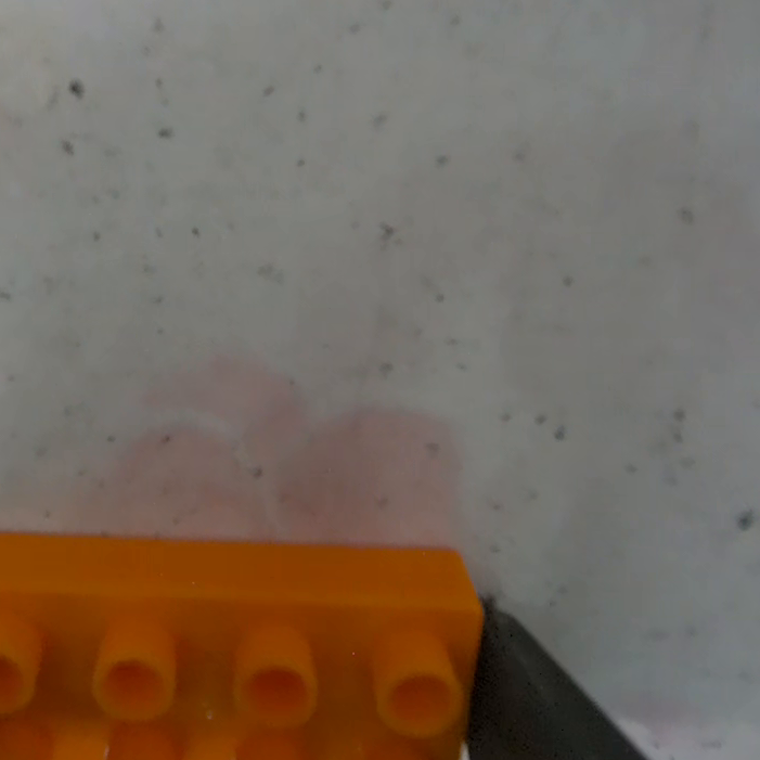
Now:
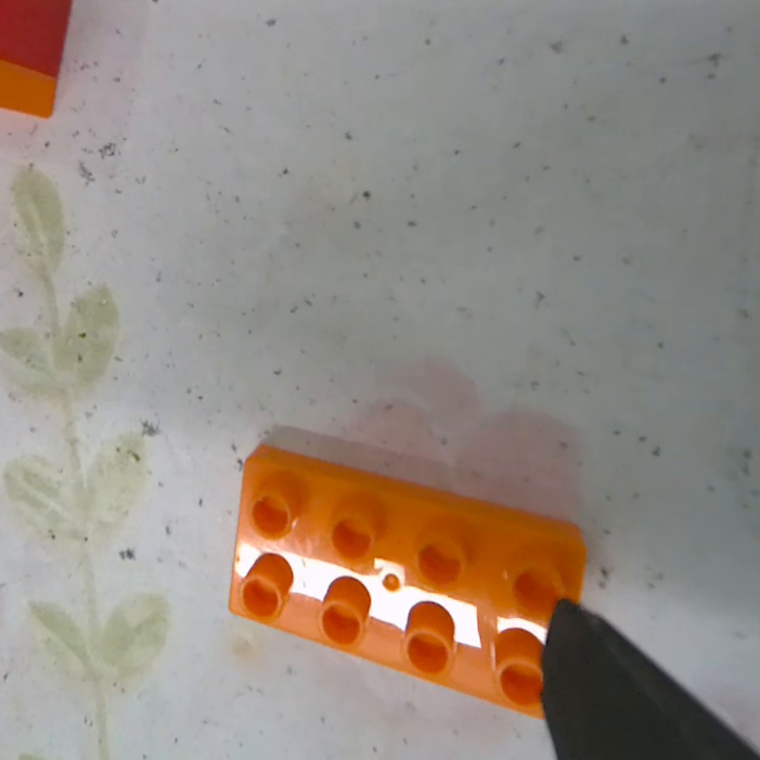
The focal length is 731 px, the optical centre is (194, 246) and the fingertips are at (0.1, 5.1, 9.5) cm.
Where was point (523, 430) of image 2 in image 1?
[372, 437]
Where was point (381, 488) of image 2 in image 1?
[173, 577]
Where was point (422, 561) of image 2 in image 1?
[249, 688]
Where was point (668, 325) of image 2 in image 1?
[579, 250]
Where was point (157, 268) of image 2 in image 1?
out of view
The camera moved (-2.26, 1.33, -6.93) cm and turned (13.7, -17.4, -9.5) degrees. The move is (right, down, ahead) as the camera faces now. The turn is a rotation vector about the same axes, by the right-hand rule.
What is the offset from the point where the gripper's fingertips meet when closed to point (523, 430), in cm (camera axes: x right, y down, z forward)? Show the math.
In image 1: (372, 437)
Lens distortion: small
With the camera's turn undone = (372, 437) rotated by (-13.7, 17.4, 9.5) degrees = (610, 740)
Shift in y = 740 - 430 = 310 px
Pixels from centre = 740 - 246 = 494 px
Depth = (focal length * move down - pixels from centre * move ahead) / shift = (731 * 1.33 - 494 * (-6.93)) / 310 = (972.23 - (-3423.42)) / 310 = 4395.65 / 310 = 14.2 cm
Right of the camera ~ 6.4 cm
Down from the camera ~ 3.4 cm
Offset = (right, down, depth) - fingertips = (6.4, 3.4, 14.2) - (0.1, 5.1, 9.5) = (6.3, -1.7, 4.7) cm
Between the fingers? no
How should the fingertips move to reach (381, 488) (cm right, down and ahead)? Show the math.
In image 1: (173, 577)
Lens distortion: small
With the camera's turn undone = (173, 577) rotated by (-13.7, 17.4, 9.5) degrees = (332, 843)
Shift in y = 843 - 488 = 355 px
Pixels from centre = 843 - 246 = 597 px
Depth = (focal length * move down - pixels from centre * move ahead) / shift = (731 * 1.33 - 597 * (-6.93)) / 355 = (972.23 - (-4137.21)) / 355 = 5109.44 / 355 = 14.4 cm
Right of the camera ~ 3.7 cm
Down from the camera ~ 4.5 cm
Offset = (right, down, depth) - fingertips = (3.7, 4.5, 14.4) - (0.1, 5.1, 9.5) = (3.6, -0.6, 4.9) cm
Between the fingers? no
